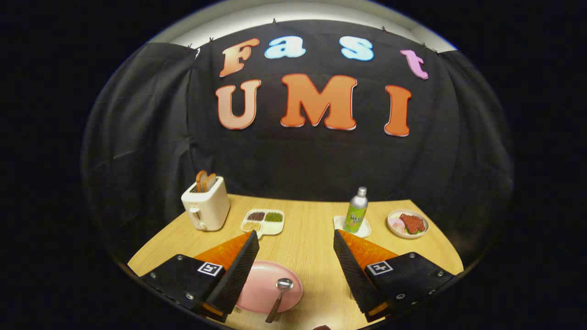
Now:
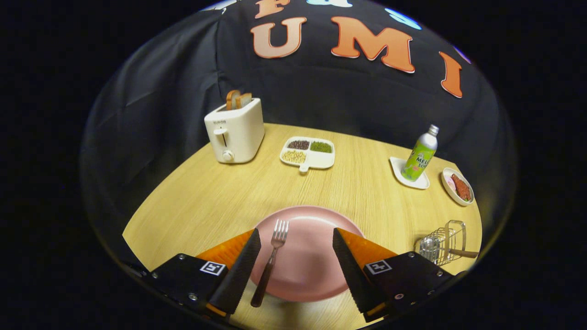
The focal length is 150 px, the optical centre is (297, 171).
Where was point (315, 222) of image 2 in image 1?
[267, 271]
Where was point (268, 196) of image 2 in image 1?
hidden
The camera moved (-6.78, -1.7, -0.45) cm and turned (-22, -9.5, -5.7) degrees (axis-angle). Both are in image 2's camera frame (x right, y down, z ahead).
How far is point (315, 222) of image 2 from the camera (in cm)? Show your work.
Same point in image 1: (267, 271)
Lens distortion: too large to triangulate
Depth: about 27.7 cm
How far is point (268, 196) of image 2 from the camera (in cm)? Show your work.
Same point in image 1: hidden, so can't triangulate
Depth: about 34.0 cm
